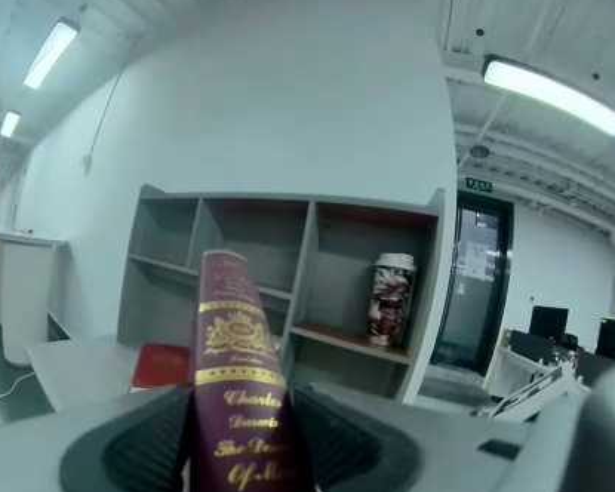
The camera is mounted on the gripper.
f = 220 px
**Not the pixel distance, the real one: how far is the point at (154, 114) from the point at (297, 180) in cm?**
85.7 centimeters

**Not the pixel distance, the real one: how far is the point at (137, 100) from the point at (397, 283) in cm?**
152.5 centimeters

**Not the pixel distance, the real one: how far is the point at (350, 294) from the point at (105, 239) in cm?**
111.9 centimeters

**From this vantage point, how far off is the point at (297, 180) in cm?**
63.8 centimeters

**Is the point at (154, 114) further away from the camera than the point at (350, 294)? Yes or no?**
yes

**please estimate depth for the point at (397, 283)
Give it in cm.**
45.2 centimeters

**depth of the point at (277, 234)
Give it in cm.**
62.3 centimeters

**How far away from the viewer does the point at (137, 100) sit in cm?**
93.6 centimeters

